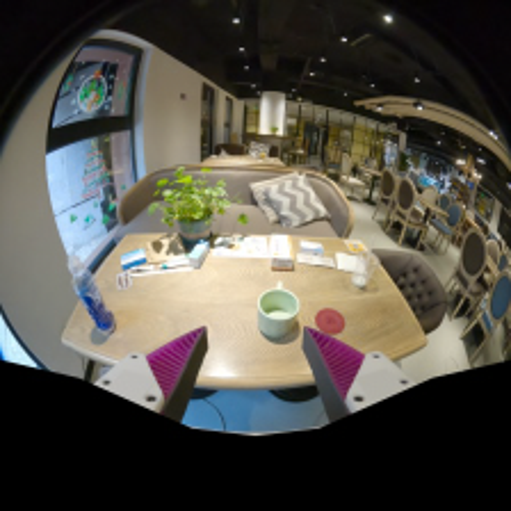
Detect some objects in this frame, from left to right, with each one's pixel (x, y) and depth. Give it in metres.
gray sofa: [133, 208]; 1.385 m
blue and white box: [133, 258]; 0.637 m
green potted plant: [188, 201]; 0.657 m
blue and white box: [199, 252]; 0.675 m
light green mug: [277, 309]; 0.525 m
gray zigzag pillow: [295, 201]; 1.445 m
blue and white box: [306, 247]; 0.780 m
red round coaster: [327, 320]; 0.515 m
wooden dining chair: [350, 181]; 3.399 m
clear drinking glass: [366, 263]; 0.576 m
wooden dining chair: [388, 185]; 2.491 m
wooden dining chair: [404, 213]; 2.115 m
green potted plant: [404, 160]; 4.448 m

